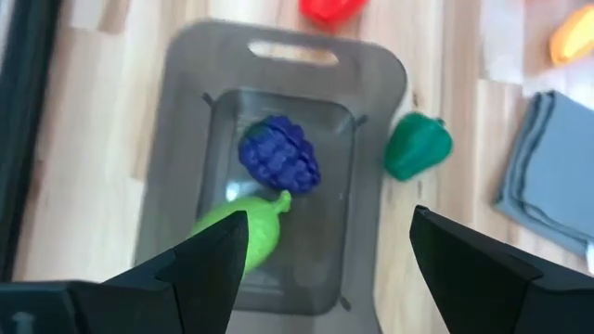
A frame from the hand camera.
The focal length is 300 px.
Prompt: Swiping on a touchscreen showing this image from the tupperware seen at <187, 139> straight over to the dark green pepper seen at <418, 146>, would the swipe go left or right?
Response: right

Prompt: To help someone find the light green fruit seen at <264, 229>, should I tell them to look left of the dark green pepper seen at <418, 146> in the image?
Response: yes

Prompt: If pixels are streamed from the bottom row upward, does the light green fruit seen at <264, 229> arrive after the tupperware seen at <187, 139>?
Response: no

Prompt: If your eyes travel up the frame, which of the light green fruit seen at <264, 229> or the tupperware seen at <187, 139> is the final one they meet?
Response: the tupperware

